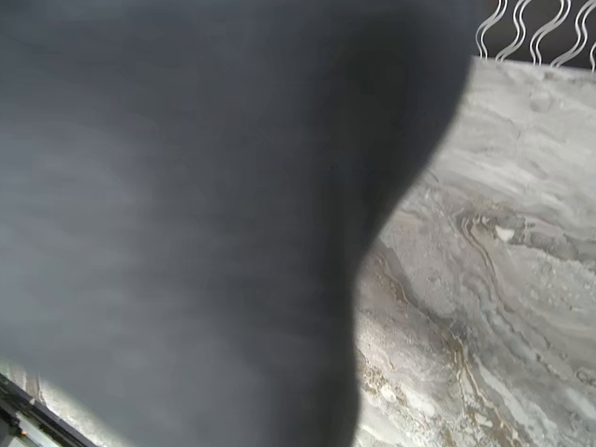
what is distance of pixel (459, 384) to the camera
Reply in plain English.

13 inches, roughly.

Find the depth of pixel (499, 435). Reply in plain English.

Its depth is about 12 inches.

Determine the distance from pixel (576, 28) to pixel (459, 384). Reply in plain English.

Roughly 20 inches.

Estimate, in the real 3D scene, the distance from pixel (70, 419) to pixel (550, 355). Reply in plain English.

21 inches

